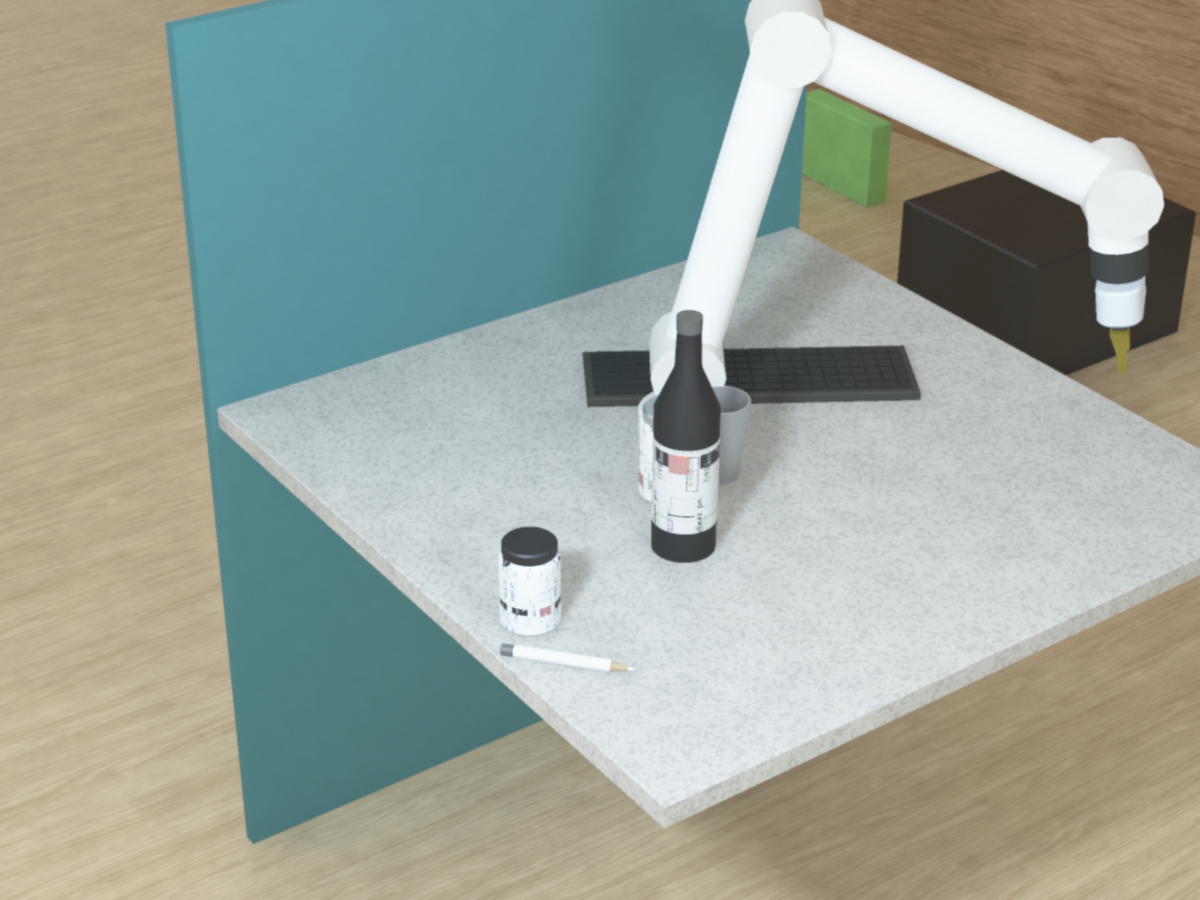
The distance separating the keyboard near (768, 375) and the bottle near (685, 452) is roughly 0.46 m.
The distance between the lens and the keyboard near (768, 375) is 2.90 m.
Along the camera's viewing axis, the surface at (1151, 642) is 3.66 m out.
The range from the camera to the jar near (530, 581) is 2.38 m.
